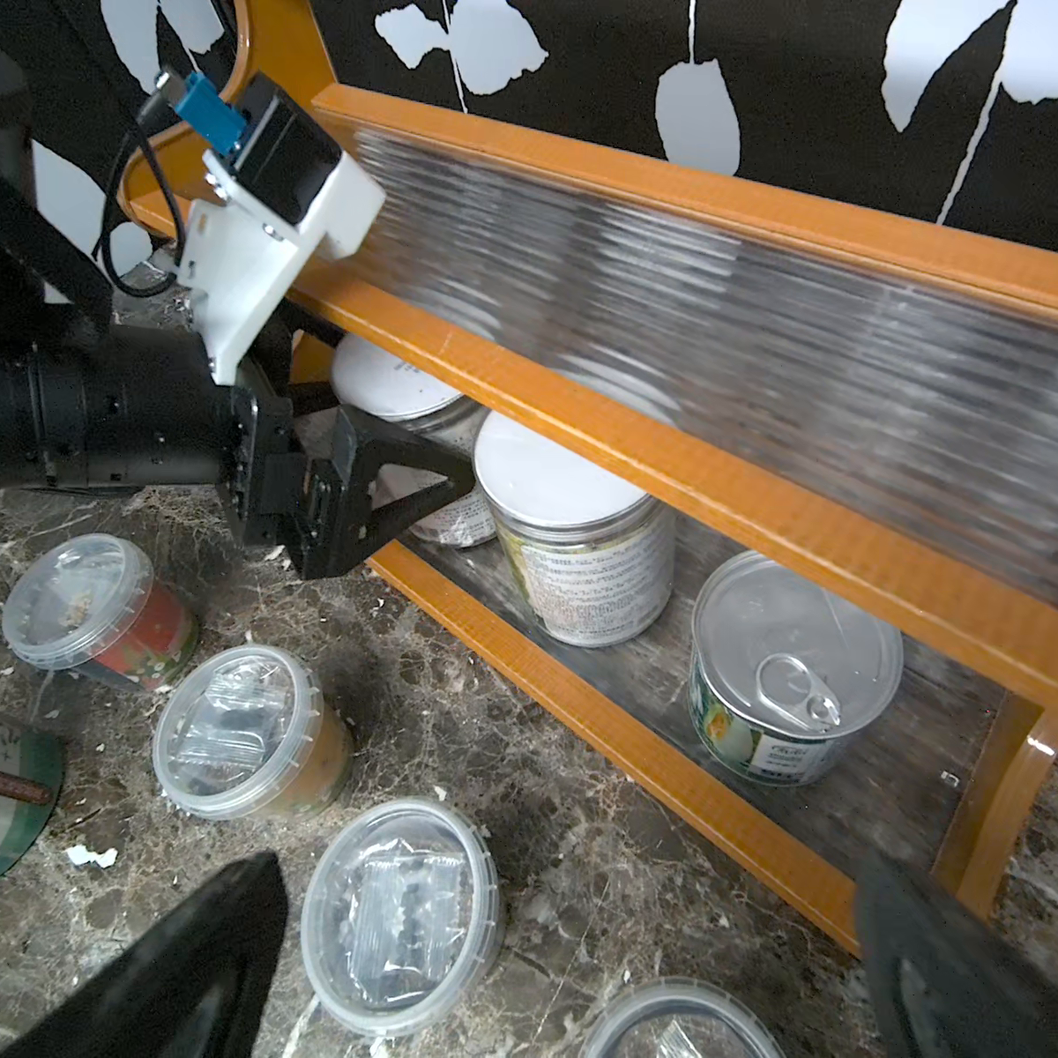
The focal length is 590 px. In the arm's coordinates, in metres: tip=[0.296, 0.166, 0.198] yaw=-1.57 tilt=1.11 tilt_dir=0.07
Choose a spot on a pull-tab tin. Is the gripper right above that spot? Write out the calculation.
Pull-tab tin: at (793, 667)
Where the gripper would land: (627, 965)
Error right in the picture ~ 0.070 m
Error up in the picture ~ 0.081 m
Picture right, in the arm's axes = (cos(yaw), sin(yaw)) = (cos(-1.57), sin(-1.57)) = (0.001, -1.000)
Picture up, in the arm's axes = (-sin(yaw), cos(yaw)) = (1.000, 0.001)
Move = error right * picture right + error up * picture up = 0.070 * (0.001, -1.000) + 0.081 * (1.000, 0.001) = (0.081, -0.070) m
Target = tip + move = (0.296, 0.166) + (0.081, -0.070) = (0.377, 0.096) m
Length of the move = sqrt(0.081**2 + (-0.070)**2) = 0.107 m
Lined up (within 0.02 m)? 0.107 >= 0.02, so no
